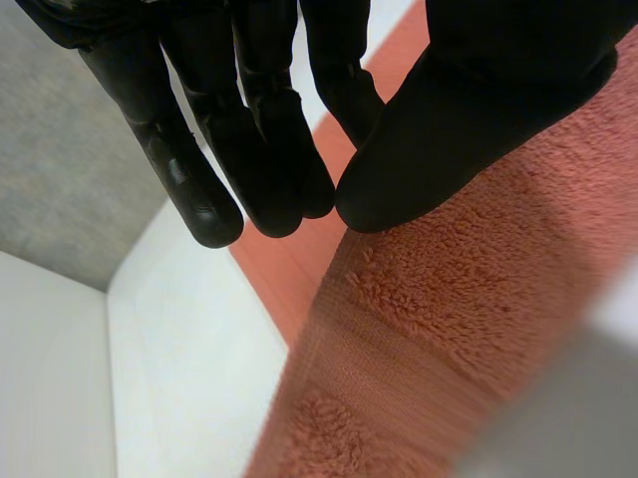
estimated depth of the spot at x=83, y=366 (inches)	18.9
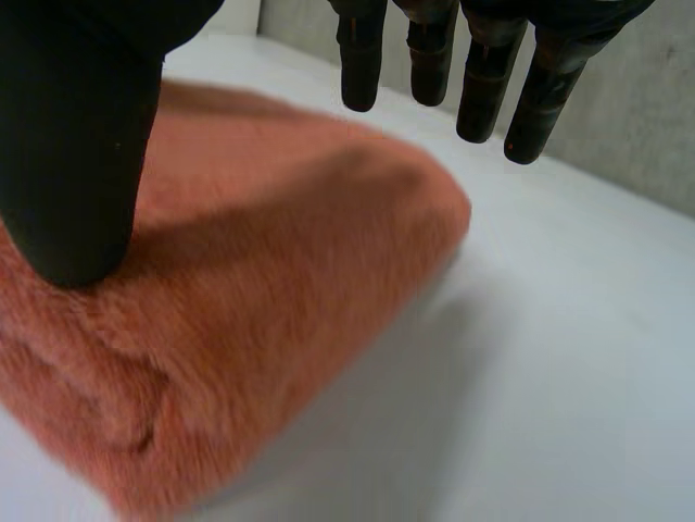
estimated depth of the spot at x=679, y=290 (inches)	13.4
